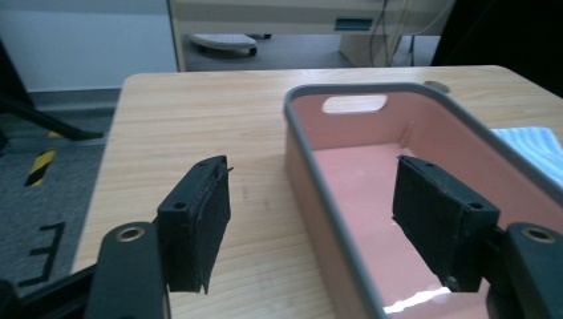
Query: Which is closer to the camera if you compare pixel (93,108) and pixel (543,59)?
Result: Pixel (543,59)
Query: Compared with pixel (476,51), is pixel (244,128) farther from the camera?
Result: No
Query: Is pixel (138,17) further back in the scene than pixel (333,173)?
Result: Yes
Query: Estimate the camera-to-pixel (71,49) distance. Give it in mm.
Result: 1183 mm
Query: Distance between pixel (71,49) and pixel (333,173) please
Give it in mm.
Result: 1343 mm
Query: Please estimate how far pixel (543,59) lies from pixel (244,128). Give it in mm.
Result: 1270 mm
